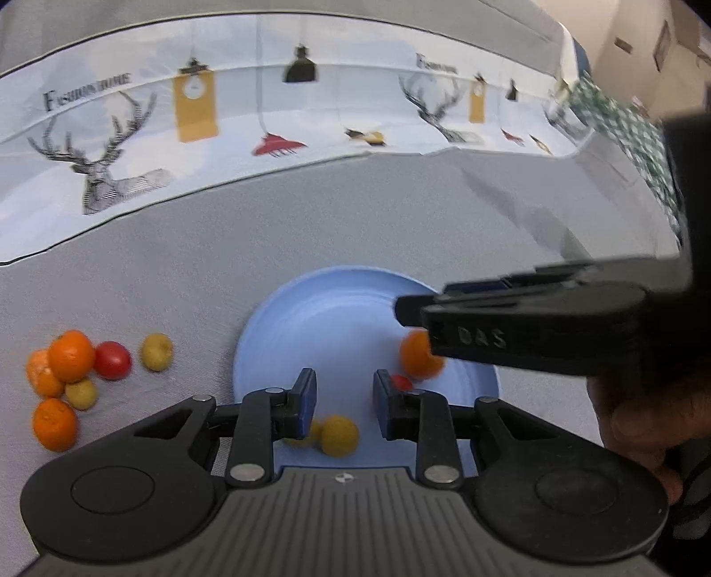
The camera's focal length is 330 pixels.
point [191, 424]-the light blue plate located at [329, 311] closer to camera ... Point [191, 424].
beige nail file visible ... No.
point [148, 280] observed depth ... 26.2 cm.
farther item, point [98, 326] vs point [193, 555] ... Point [98, 326].
